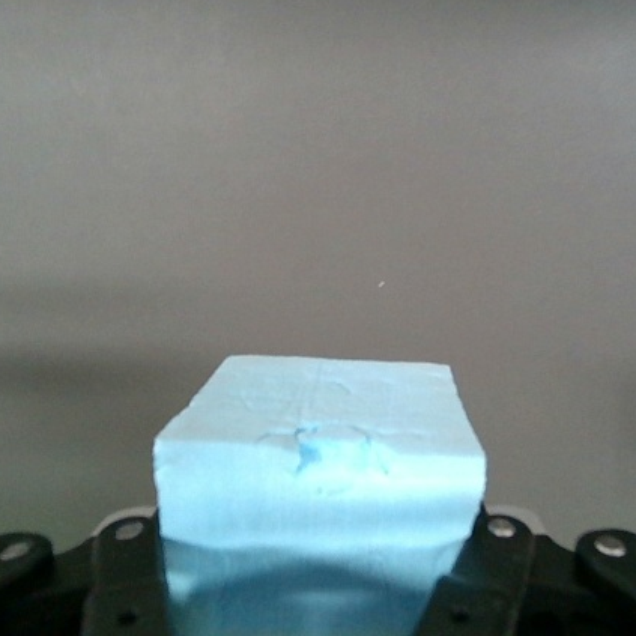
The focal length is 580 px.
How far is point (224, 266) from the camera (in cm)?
58.5
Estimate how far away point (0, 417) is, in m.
0.629
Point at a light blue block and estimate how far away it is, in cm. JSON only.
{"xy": [321, 481], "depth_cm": 9.8}
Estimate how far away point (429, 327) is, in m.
0.582
